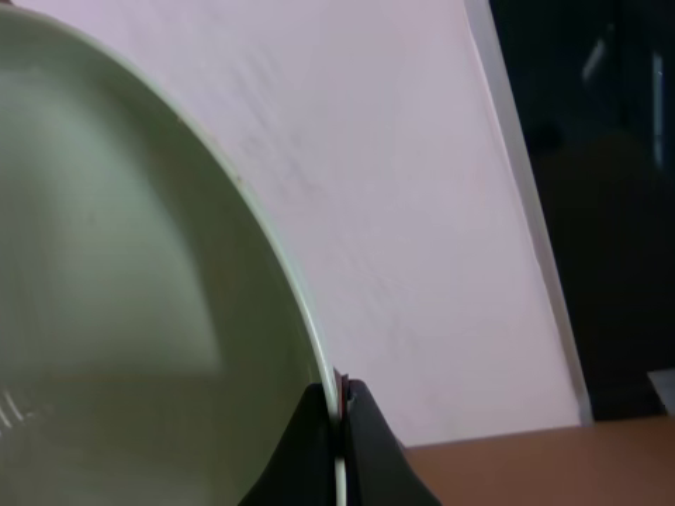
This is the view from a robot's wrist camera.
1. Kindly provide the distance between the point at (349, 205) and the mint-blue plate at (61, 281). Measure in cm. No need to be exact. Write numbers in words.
forty centimetres
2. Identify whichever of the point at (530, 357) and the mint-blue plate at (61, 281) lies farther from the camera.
the point at (530, 357)
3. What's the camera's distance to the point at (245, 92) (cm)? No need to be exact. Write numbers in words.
forty-two centimetres
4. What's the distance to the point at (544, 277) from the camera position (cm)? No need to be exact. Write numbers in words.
fifty-nine centimetres
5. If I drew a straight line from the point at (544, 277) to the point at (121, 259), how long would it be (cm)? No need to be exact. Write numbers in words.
fifty-seven centimetres
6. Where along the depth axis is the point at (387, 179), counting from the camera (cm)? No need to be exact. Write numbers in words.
forty-nine centimetres
